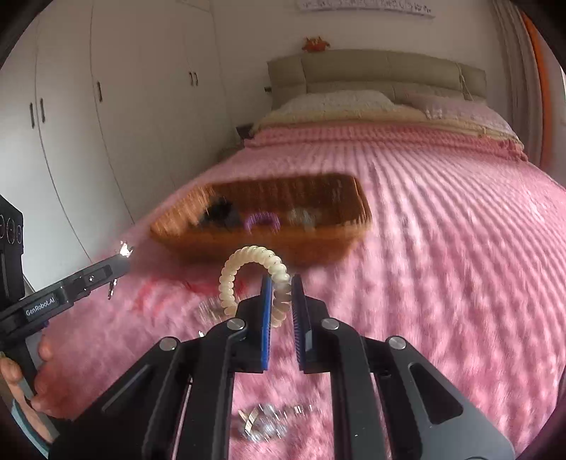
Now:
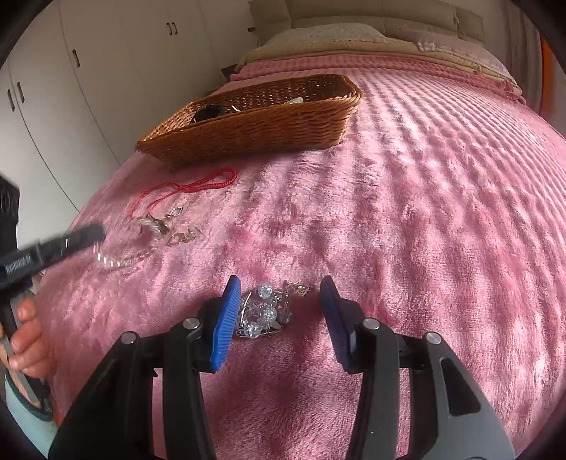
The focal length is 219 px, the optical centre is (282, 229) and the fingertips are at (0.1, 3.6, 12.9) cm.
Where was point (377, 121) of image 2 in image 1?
[383, 227]
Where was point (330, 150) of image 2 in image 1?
[335, 269]
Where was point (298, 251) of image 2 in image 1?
[296, 378]
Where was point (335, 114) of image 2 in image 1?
[342, 245]
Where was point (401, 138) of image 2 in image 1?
[404, 252]
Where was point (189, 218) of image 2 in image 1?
[201, 320]
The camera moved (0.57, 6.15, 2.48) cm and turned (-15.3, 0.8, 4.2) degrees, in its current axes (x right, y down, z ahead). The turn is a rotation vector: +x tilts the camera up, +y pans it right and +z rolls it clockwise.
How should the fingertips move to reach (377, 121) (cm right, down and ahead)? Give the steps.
Match in image 1: (383, 227)
Lens distortion: too large to triangulate
Depth ≈ 25.9 cm
Right of the camera ≈ 13.4 cm
Down from the camera ≈ -15.3 cm
From the fingertips = (right, down, depth) - fingertips = (13.4, -15.3, 25.9) - (0.1, 3.6, 12.9) = (13.3, -18.9, 13.0) cm
Is that point where the fingertips would close? no
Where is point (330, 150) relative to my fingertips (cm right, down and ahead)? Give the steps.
Match in image 1: (335, 269)
Lens distortion: too large to triangulate
Depth ≈ 22.2 cm
Right of the camera ≈ 5.2 cm
Down from the camera ≈ -8.6 cm
From the fingertips = (right, down, depth) - fingertips = (5.2, -8.6, 22.2) - (0.1, 3.6, 12.9) = (5.1, -12.2, 9.3) cm
Is that point where the fingertips would close? no
